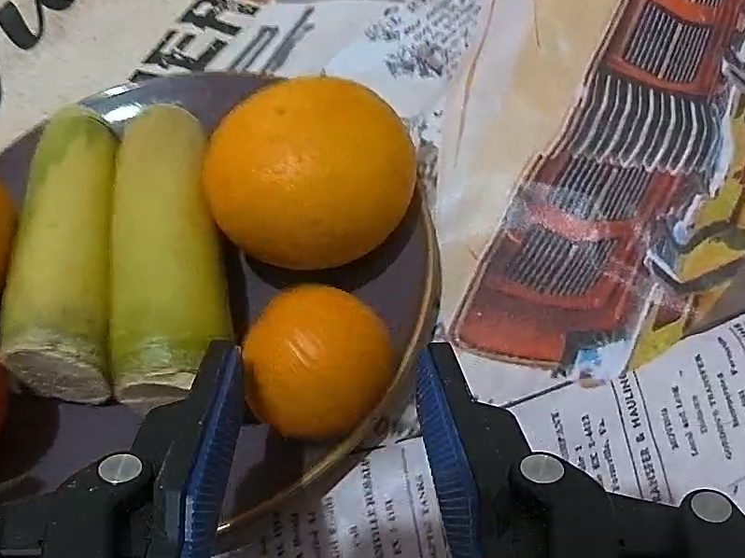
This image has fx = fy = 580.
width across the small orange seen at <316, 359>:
36 millimeters
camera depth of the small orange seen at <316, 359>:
127 millimeters
